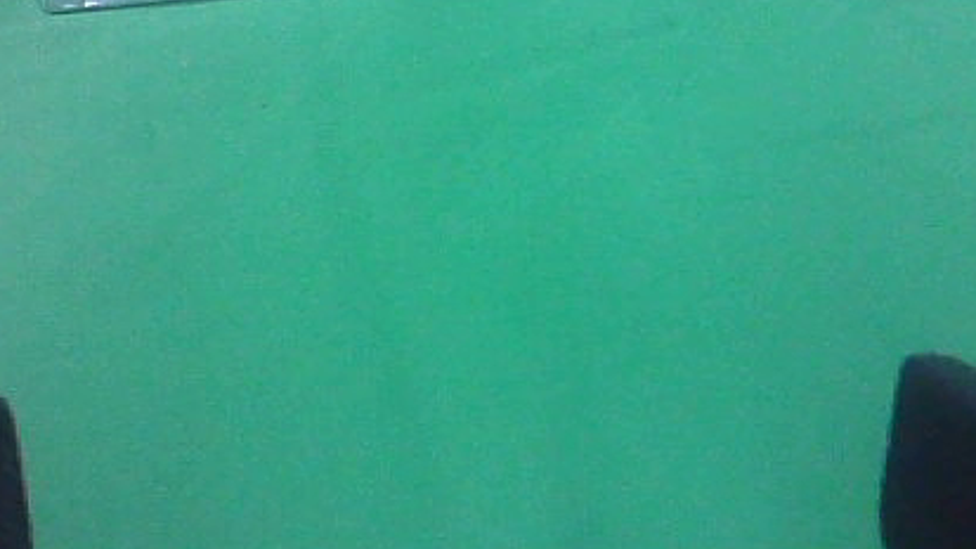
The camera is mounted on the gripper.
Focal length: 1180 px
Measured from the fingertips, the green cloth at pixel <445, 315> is two hundred thirty-nine millimetres away.
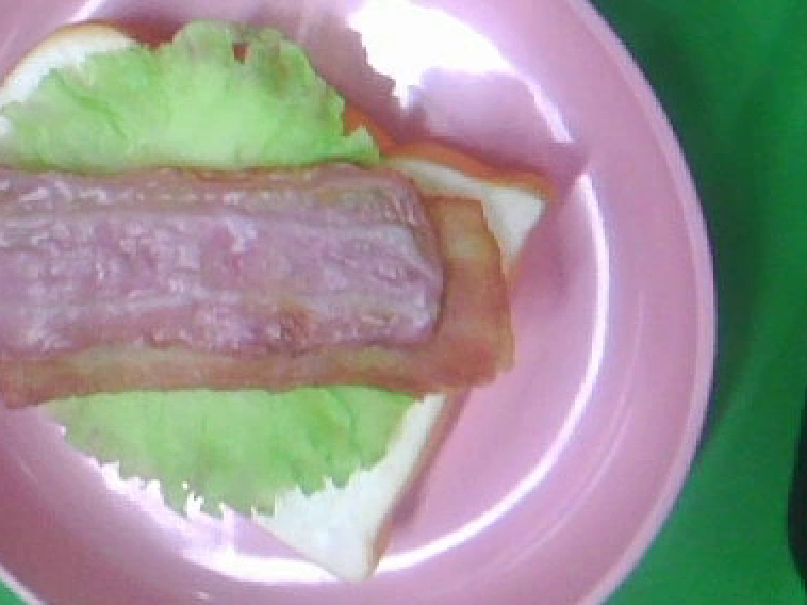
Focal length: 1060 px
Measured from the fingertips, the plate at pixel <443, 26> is one hundred forty-three millimetres away.
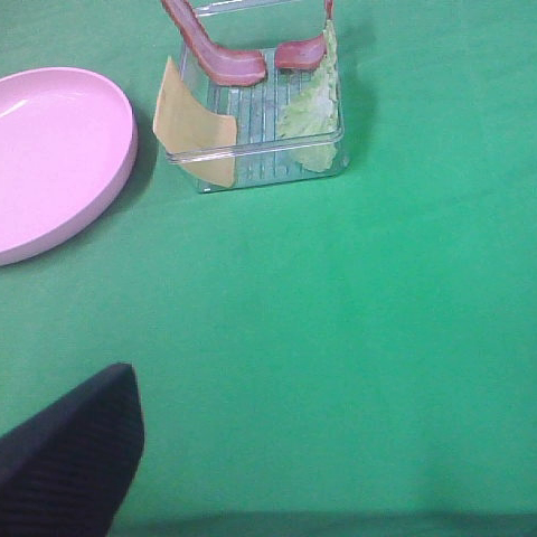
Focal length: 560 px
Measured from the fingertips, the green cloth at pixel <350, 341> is two hundred thirty-eight millimetres away.
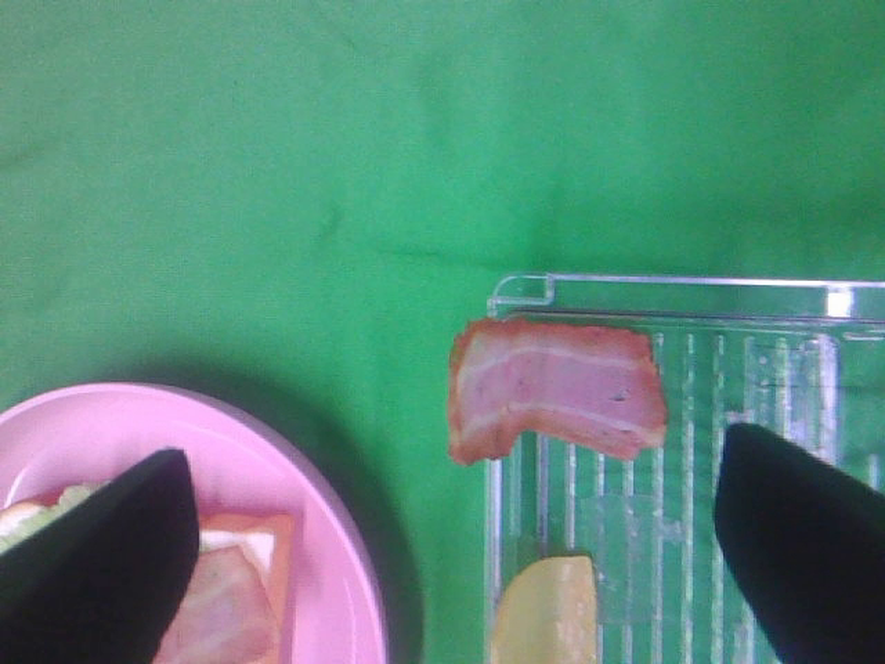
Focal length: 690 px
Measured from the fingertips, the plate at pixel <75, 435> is two hundred thirty-nine millimetres away.
